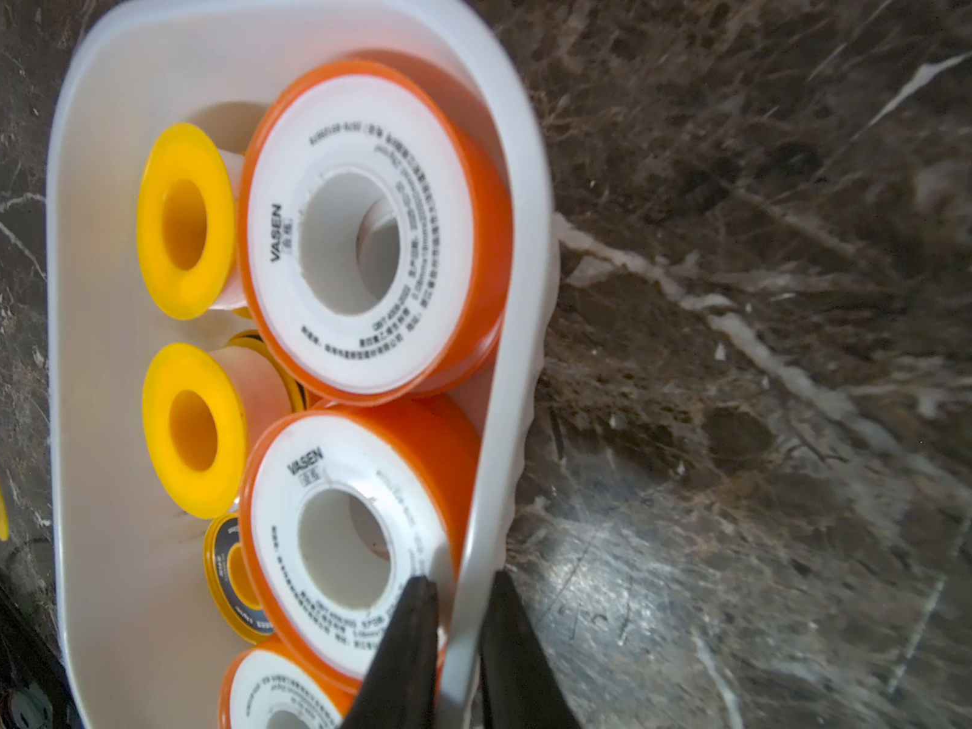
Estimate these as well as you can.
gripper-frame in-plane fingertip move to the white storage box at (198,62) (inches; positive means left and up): (3.2, 4.3)
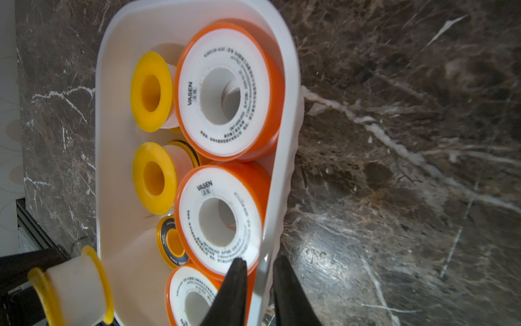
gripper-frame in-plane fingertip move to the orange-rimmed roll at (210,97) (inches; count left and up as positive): (1.3, 2.7)
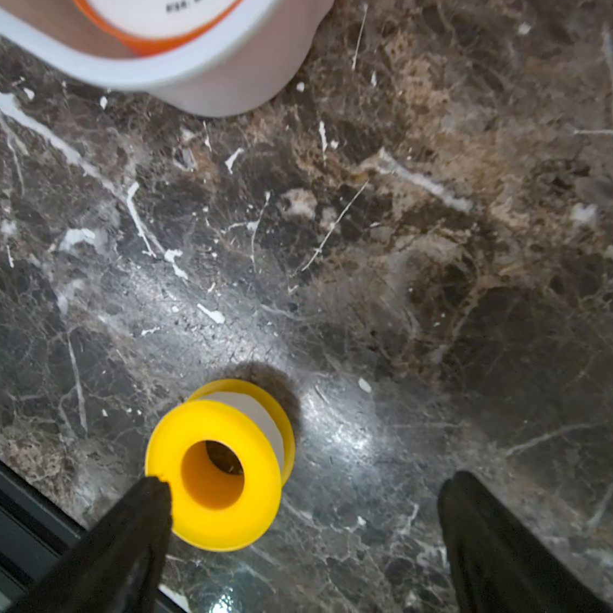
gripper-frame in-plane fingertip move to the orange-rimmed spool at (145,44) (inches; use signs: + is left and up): (1.8, 3.9)
